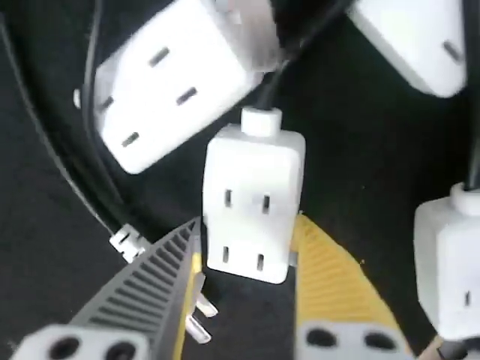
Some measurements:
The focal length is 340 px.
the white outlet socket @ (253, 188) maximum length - 56 mm
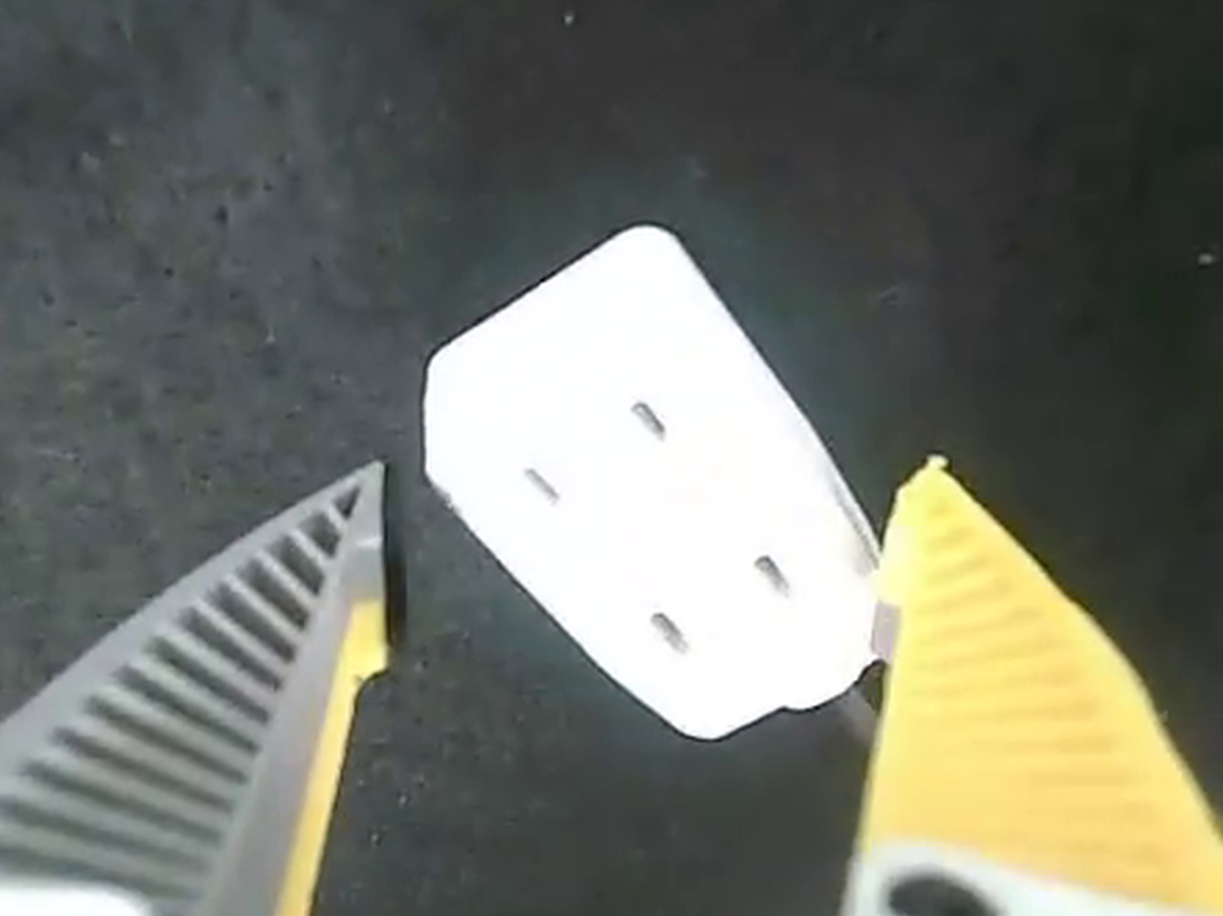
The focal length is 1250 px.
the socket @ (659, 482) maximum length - 47 mm
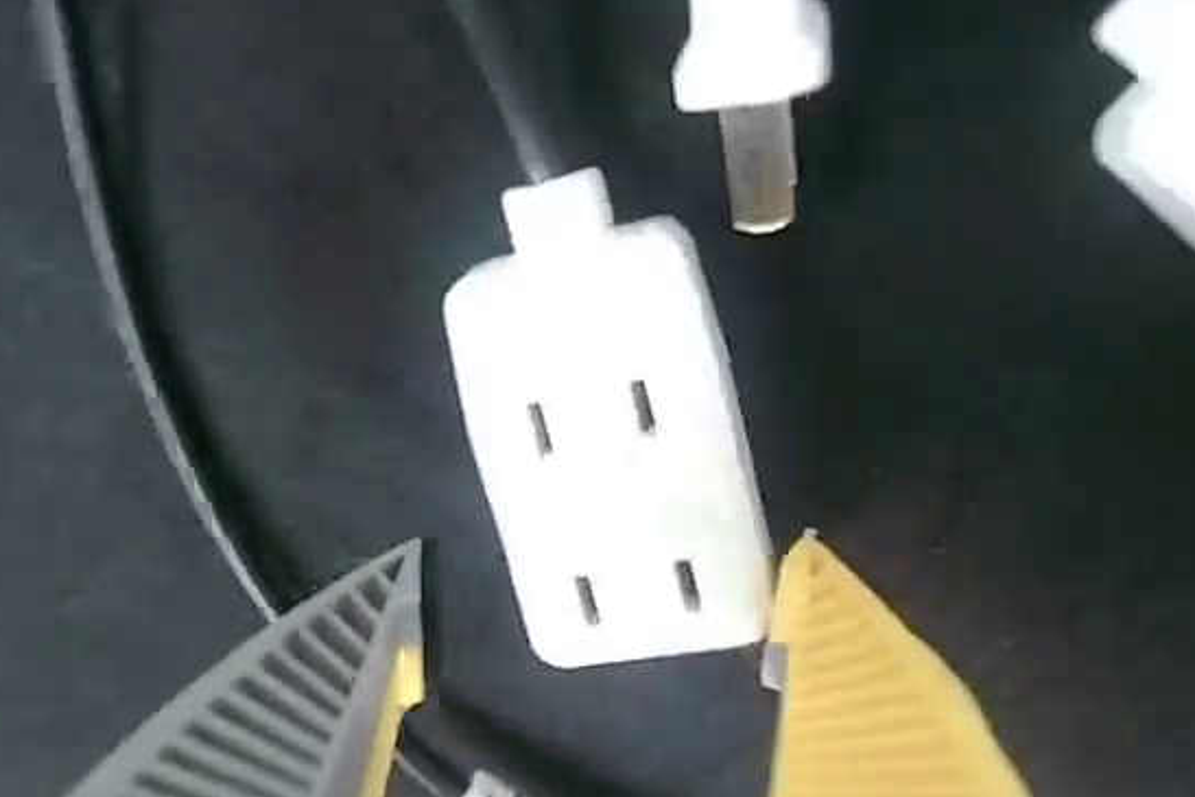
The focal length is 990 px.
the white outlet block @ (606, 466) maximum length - 56 mm
